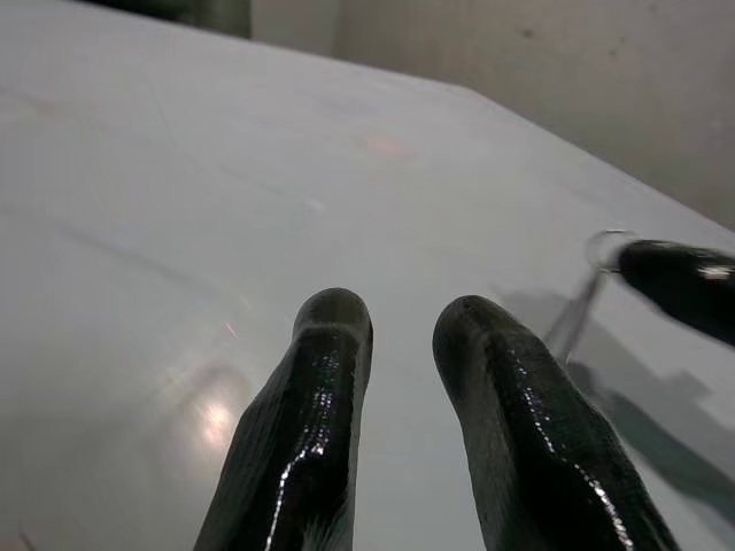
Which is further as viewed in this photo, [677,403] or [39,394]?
[677,403]

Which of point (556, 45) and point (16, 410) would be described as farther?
point (556, 45)

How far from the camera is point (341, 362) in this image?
71 mm

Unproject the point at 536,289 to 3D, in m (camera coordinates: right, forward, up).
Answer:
(0.095, 0.268, -0.010)

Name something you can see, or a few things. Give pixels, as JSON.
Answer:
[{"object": "ring", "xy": [605, 246]}]

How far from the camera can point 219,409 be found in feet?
0.480

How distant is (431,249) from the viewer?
0.276 m

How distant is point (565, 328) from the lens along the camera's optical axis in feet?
0.785

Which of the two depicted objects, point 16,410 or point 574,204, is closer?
point 16,410

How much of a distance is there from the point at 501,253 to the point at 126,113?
0.276m

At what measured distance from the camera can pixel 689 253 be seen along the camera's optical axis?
0.185 m

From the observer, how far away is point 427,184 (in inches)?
14.58

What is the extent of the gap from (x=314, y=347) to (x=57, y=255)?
162 mm

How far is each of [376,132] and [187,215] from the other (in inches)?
10.35

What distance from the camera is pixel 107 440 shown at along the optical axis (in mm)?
127

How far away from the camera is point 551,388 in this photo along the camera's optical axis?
65mm

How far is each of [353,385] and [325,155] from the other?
313 millimetres

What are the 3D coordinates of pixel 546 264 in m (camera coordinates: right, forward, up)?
(0.113, 0.300, 0.005)
